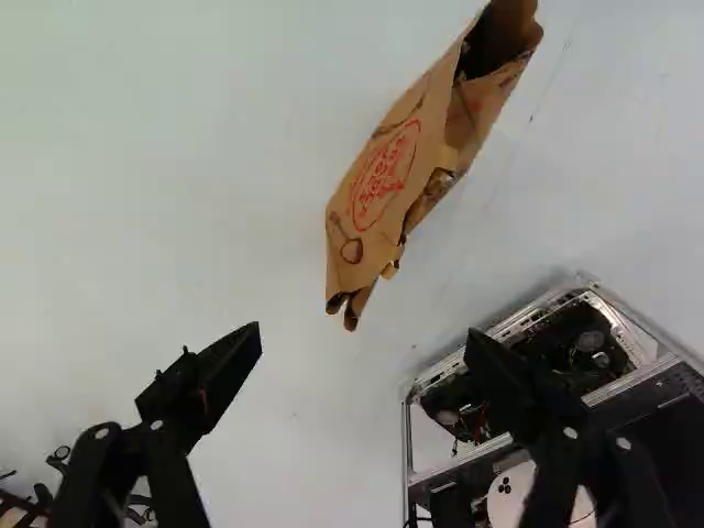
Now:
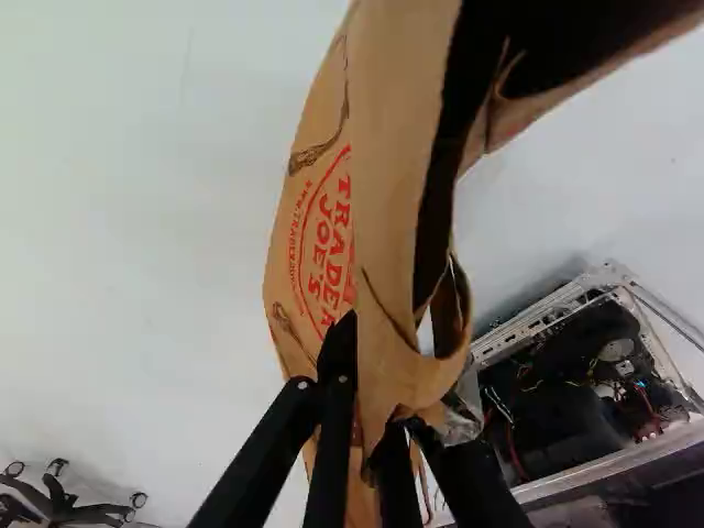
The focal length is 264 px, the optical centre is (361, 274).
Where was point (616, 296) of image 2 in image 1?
[587, 298]
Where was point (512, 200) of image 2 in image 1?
[502, 225]
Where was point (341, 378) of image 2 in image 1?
moved
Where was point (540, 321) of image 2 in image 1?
[529, 319]
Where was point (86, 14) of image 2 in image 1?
[221, 98]
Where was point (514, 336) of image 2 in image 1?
[509, 331]
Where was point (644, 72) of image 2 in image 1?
[593, 135]
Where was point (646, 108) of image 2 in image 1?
[598, 159]
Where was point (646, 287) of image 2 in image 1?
[607, 289]
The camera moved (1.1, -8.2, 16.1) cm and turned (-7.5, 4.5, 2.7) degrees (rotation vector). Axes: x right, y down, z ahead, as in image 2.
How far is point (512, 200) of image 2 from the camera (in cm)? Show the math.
Same point in image 1: (502, 225)
Lens distortion: small
With the camera's turn undone = (502, 225) rotated by (7.5, -4.5, -2.7) degrees = (477, 185)
Disparity in x = 477 − 512 = -35 px
Pixels from centre = 477 − 361 = 116 px
Depth = (focal length × move right − pixels from centre × move ahead) ÷ disparity = (264 × 1.1 − 116 × 16.1) ÷ (-35) = (290.4 − 1867.6) ÷ (-35) = -1577.2 ÷ (-35) = 45.1 cm
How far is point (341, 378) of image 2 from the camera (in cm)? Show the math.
Same point in image 1: it moved, so can't triangulate
Estimated depth ≈ 12.6 cm
